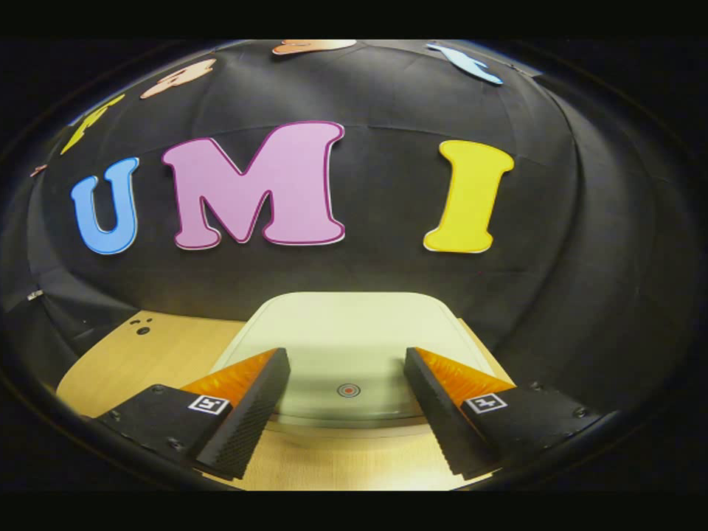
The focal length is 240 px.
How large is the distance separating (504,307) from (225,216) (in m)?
0.811

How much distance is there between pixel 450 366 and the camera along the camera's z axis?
121 mm

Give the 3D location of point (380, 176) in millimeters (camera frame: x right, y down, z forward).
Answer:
(49, -185, 397)

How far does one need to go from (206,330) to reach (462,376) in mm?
774

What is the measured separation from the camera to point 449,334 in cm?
20.5

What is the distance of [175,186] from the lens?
13.70 inches

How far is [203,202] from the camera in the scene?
38.0 cm

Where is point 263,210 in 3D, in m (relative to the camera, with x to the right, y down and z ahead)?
(-0.171, -0.120, 0.409)

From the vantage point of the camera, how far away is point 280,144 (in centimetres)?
34.4

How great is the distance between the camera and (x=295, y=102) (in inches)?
12.12

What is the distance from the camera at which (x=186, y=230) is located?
0.410 metres

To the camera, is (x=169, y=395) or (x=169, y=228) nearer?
(x=169, y=395)

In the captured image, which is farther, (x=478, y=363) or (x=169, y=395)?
(x=478, y=363)

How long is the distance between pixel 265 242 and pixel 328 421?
411 millimetres

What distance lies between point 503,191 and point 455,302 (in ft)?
1.172

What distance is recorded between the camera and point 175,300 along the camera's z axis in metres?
0.571

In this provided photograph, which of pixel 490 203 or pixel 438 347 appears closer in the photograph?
pixel 438 347
